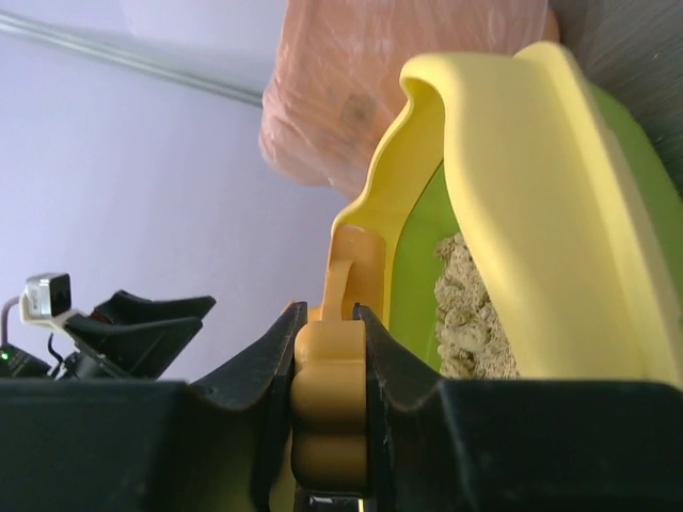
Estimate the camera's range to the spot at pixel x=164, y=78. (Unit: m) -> Around 0.947 m
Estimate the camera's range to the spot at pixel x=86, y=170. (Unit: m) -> Around 0.891 m
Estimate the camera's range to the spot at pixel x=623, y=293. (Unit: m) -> Around 0.162 m
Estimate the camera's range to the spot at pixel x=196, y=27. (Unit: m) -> Around 0.802 m
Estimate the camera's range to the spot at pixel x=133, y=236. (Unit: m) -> Around 0.892 m
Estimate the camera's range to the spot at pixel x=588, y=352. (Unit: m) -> Around 0.149 m
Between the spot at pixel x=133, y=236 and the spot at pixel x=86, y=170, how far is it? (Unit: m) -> Around 0.175 m
